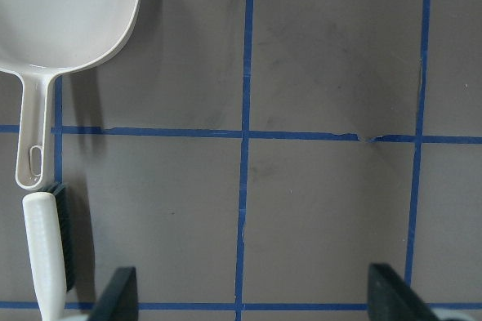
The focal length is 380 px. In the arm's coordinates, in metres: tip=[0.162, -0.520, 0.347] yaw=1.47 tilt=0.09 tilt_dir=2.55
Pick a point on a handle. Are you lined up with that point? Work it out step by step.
Handle: at (34, 171)
Going straight down, the gripper lands at: (221, 175)
Gap right in the picture ≈ -0.224 m
Gap up in the picture ≈ 0.017 m
Picture right, in the arm's axes = (cos(yaw), sin(yaw)) = (cos(1.47), sin(1.47)) = (0.101, 0.995)
Picture up, in the arm's axes = (-sin(yaw), cos(yaw)) = (-0.995, 0.101)
Move = gap right × picture right + gap up × picture up = -0.224 × (0.101, 0.995) + 0.017 × (-0.995, 0.101) = (-0.040, -0.221) m
New position = tip + move = (0.162, -0.520) + (-0.040, -0.221) = (0.122, -0.741) m
Distance to move = √((-0.040)² + (-0.221)²) = 0.225 m
Lined up (within 0.02 m)? 0.225 ≥ 0.02, so no
